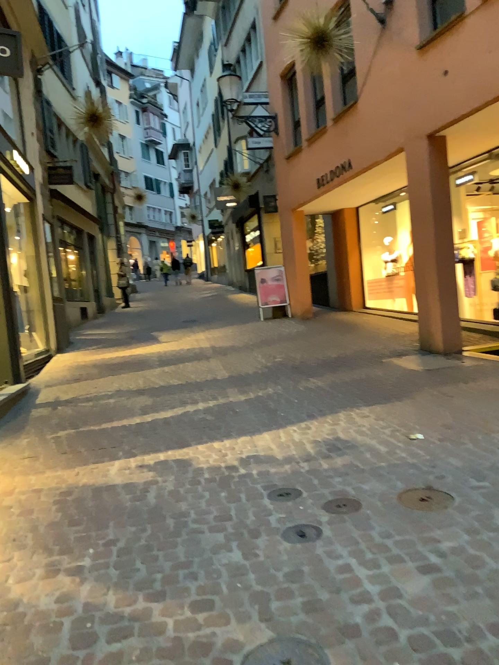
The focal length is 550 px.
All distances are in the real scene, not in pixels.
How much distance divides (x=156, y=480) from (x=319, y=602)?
1.54 meters

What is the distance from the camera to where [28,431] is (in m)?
4.68

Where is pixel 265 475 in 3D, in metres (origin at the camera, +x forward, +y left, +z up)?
(3.33, -0.10, -0.91)

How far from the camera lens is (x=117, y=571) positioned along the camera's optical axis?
2.35 meters

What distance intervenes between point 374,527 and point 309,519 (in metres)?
0.32

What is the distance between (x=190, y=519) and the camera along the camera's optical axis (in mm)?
2793

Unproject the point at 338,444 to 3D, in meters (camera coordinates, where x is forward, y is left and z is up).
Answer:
(3.77, -0.61, -0.81)

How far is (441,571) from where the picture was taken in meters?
2.17

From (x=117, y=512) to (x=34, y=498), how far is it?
0.61 m

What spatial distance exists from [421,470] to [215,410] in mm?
2089

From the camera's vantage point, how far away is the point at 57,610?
210 centimetres

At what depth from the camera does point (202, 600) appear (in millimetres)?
2102

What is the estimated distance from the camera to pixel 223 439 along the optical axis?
4.08 metres

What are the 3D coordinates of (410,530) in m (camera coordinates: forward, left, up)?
(2.52, -0.74, -0.94)

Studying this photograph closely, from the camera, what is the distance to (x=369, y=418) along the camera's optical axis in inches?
169

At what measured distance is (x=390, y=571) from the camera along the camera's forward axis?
87.0 inches
